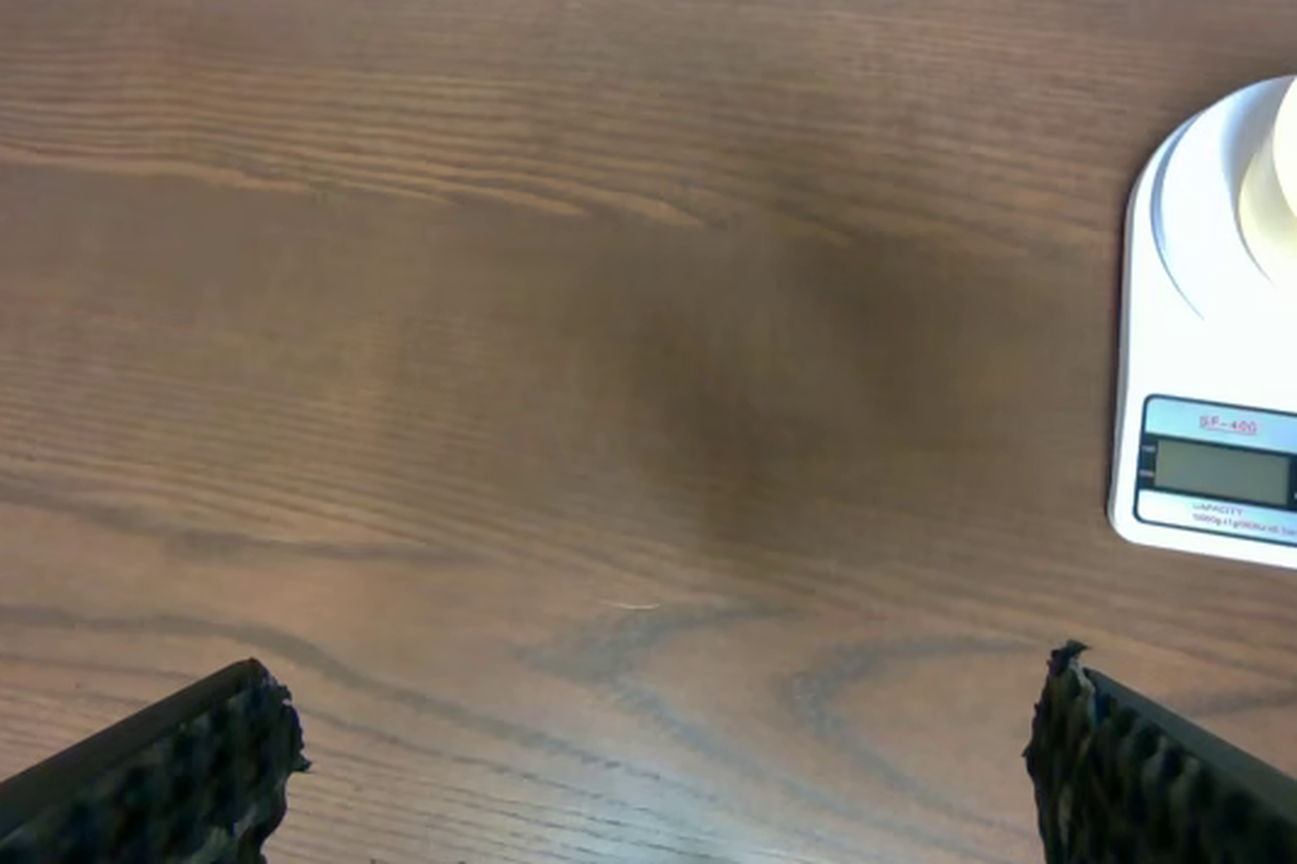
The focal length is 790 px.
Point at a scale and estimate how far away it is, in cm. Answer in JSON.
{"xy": [1278, 327], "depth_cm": 32.8}
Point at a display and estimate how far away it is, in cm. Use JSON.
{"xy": [1208, 470], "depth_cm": 32.4}
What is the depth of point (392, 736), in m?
0.349
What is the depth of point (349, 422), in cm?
39.3
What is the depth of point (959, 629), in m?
0.336
